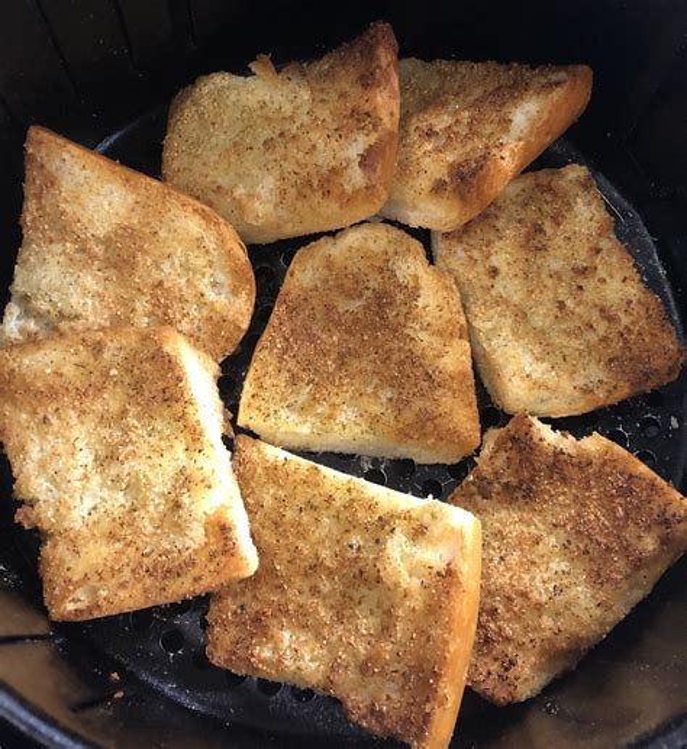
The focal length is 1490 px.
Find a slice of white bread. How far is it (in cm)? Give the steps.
Location: (352, 596)
Endpoints: (234, 454), (457, 712)
Size in the image = √((457 - 234)² + (712 - 454)²) = 341 px
Actual size ≈ 9.6 cm
Distance = focal length × actual size / size in the image = 1490 × 9.6 / 341 = 41.9 cm
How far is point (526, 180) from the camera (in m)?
0.47
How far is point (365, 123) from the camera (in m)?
0.45
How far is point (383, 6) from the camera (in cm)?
47.2
